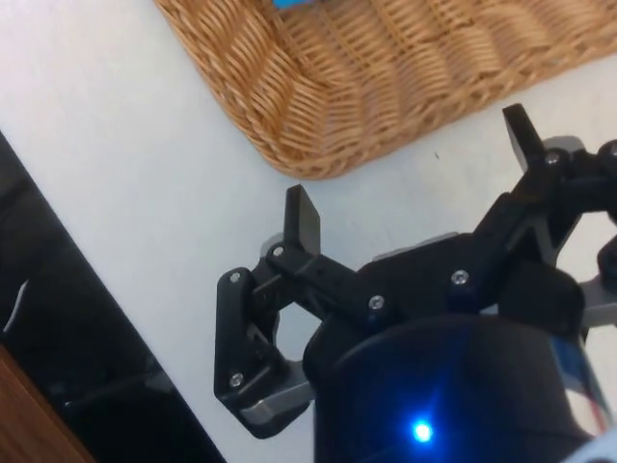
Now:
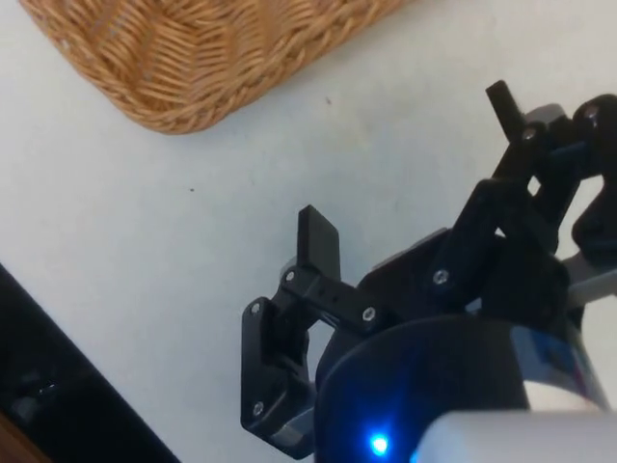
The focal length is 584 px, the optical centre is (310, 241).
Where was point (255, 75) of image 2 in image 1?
[391, 135]
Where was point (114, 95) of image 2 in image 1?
[260, 143]
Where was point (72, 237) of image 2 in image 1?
[174, 263]
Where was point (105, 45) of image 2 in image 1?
[255, 99]
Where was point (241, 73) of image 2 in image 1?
[377, 132]
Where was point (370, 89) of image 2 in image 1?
[477, 149]
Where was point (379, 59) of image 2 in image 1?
[489, 123]
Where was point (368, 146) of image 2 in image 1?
[468, 200]
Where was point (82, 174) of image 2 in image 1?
[195, 206]
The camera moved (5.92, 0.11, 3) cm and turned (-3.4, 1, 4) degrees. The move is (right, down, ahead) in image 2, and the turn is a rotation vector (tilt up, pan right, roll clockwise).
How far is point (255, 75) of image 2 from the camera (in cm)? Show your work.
Match in image 1: (391, 135)
Lens distortion: small
Without the rotation = (391, 135) rotated by (3.4, -1, -4) degrees = (373, 94)
Parallax in x = 373 − 255 = 118 px
Pixels from centre = 373 − 310 = 63 px
Depth = (focal length × move right − pixels from centre × move ahead) / parallax = (584 × 5.92 − 63 × 3) / 118 = (3457.28 − 189) / 118 = 3268.28 / 118 = 27.7 cm
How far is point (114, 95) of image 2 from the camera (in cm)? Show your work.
Match in image 1: (260, 143)
Lens distortion: small
Without the rotation = (260, 143) rotated by (3.4, -1, -4) degrees = (241, 111)
Parallax in x = 241 − 114 = 127 px
Pixels from centre = 241 − 310 = -69 px
Depth = (focal length × move right − pixels from centre × move ahead) / parallax = (584 × 5.92 − (-69) × 3) / 127 = (3457.28 − (-207)) / 127 = 3664.28 / 127 = 28.9 cm
